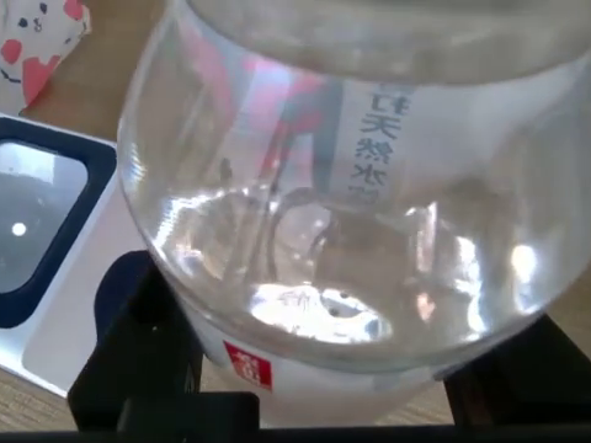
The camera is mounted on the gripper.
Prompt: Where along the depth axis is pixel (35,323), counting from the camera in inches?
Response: 5.8

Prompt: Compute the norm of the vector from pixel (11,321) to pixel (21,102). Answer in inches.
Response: 7.6

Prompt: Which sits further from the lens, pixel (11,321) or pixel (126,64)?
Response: pixel (126,64)

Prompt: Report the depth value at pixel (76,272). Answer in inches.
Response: 6.3

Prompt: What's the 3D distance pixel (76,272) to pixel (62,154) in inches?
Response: 2.4

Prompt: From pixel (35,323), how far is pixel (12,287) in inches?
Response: 0.8

